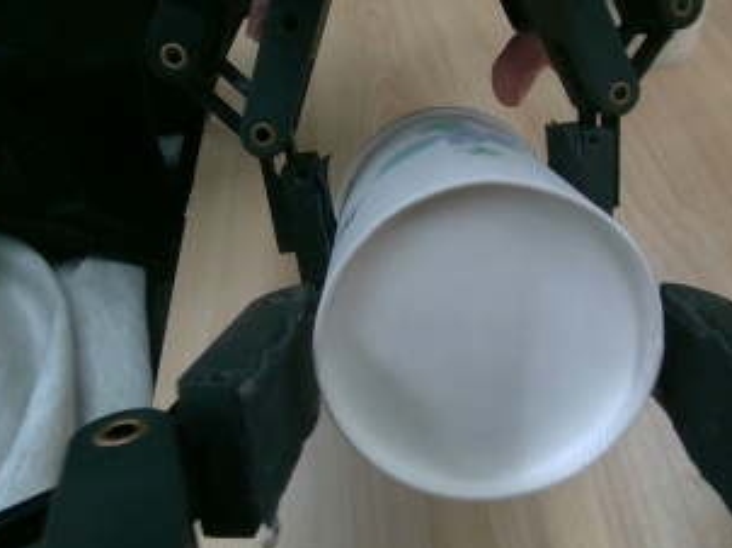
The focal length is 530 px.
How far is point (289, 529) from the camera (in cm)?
19.0
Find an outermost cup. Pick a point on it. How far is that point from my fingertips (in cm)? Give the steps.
Where the fingertips would meet: pixel (483, 331), depth: about 11.2 cm
Outermost cup: pixel (490, 343), depth: about 8.0 cm
Forward = object depth - fingertip depth = 8.0 - 11.2 = -3.2 cm
Right of the fingertips: about -0.2 cm
Down from the fingertips: about -0.1 cm
Straight-line distance = sqrt(forward^2 + right^2 + down^2) = sqrt((-3.2)^2 + (-0.2)^2 + (-0.1)^2) = 3.2 cm
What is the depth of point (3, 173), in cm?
28.2
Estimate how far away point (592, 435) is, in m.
0.083
